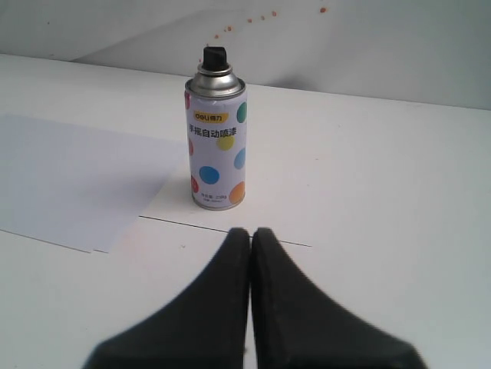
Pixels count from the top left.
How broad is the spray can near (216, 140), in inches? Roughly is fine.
Approximately 2 inches.
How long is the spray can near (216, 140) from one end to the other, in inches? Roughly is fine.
Approximately 7 inches.
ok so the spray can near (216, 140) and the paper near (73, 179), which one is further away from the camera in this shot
The paper.
